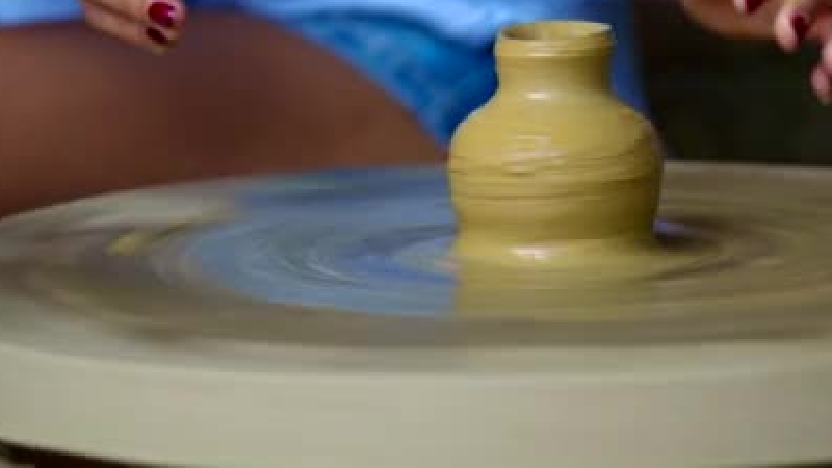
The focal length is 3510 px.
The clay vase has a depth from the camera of one hundred sixty-five centimetres.
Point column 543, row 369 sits one hundred forty-three centimetres from the camera.
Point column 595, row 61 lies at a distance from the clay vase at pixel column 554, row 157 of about six centimetres.
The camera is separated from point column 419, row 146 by two hundred six centimetres.
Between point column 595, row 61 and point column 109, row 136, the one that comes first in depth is point column 595, row 61.
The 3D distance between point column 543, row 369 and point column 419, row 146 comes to sixty-five centimetres.
